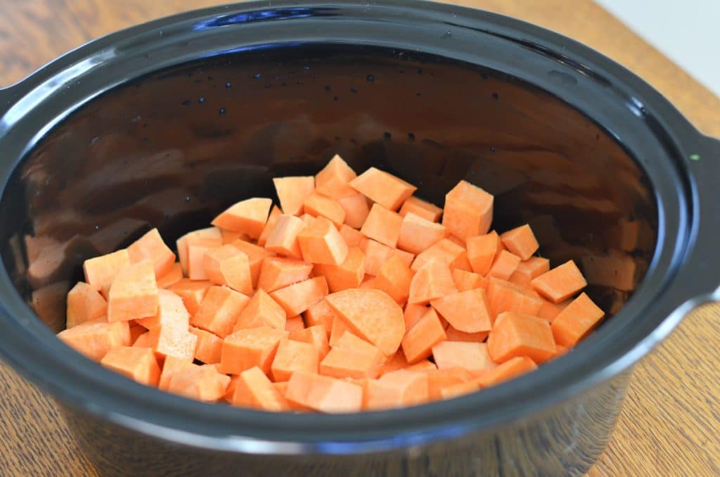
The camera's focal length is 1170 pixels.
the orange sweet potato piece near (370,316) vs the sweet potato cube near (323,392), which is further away The orange sweet potato piece is the more distant one.
